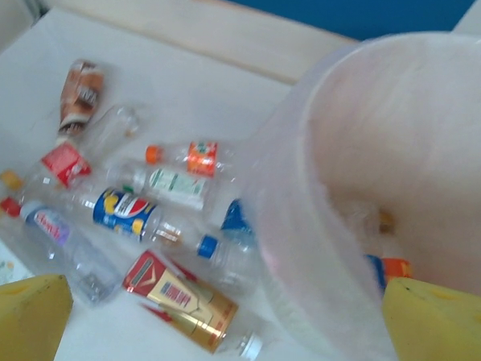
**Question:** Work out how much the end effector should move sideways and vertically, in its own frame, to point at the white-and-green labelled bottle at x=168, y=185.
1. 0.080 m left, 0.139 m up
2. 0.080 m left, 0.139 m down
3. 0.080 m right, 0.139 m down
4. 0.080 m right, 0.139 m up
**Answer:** 2

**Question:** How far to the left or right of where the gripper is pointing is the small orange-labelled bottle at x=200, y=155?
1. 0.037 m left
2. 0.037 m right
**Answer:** 1

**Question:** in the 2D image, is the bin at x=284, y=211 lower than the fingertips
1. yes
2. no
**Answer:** 2

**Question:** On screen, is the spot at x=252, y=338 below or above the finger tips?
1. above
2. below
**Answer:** 2

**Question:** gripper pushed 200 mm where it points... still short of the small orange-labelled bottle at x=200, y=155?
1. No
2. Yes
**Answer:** 2

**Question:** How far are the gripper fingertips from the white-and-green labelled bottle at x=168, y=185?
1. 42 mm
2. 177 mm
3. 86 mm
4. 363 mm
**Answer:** 4

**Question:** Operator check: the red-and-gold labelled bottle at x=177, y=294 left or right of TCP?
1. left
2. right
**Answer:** 1

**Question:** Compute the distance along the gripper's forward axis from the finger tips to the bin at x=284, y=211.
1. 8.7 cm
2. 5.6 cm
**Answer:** 1

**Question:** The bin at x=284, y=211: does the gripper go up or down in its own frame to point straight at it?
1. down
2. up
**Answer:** 1

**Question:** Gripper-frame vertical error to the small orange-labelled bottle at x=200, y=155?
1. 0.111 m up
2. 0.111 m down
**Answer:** 2

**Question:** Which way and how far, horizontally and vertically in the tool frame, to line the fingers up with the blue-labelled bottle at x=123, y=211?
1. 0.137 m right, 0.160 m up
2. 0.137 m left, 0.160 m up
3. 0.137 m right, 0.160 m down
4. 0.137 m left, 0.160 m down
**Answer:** 4

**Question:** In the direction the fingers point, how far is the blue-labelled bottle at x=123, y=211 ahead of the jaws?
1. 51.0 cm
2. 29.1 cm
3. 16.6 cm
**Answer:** 2

